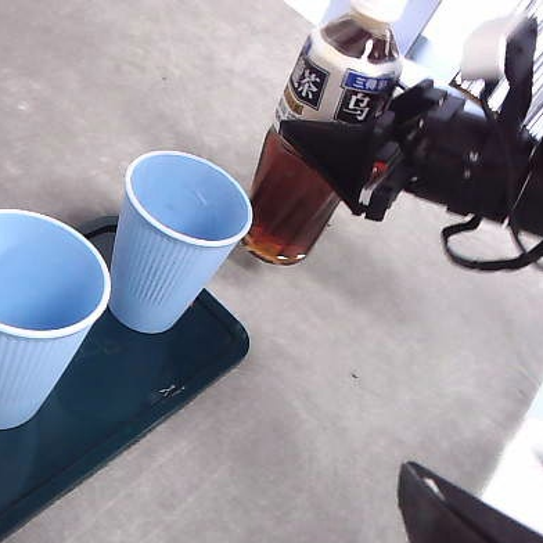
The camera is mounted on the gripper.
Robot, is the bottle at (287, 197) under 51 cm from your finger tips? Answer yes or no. yes
